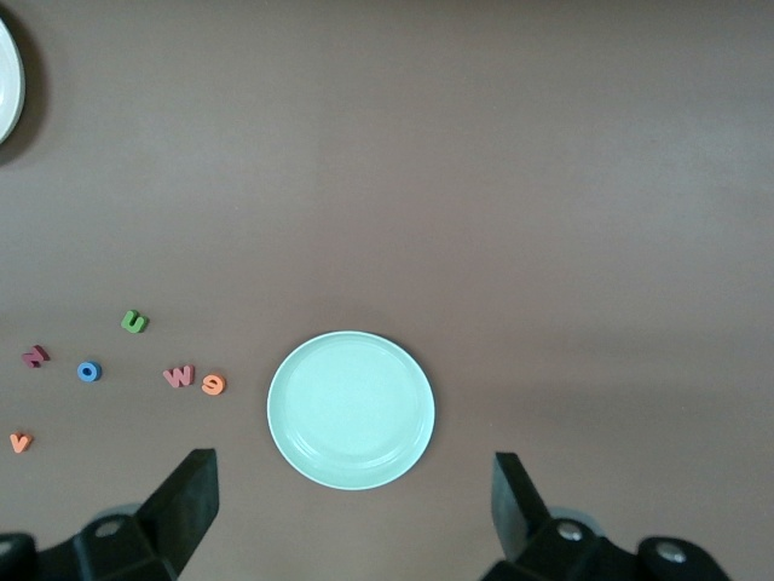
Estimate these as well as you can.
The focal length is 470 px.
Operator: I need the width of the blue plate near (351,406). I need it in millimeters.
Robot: 197 mm
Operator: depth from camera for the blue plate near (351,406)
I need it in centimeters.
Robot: 57.0 cm
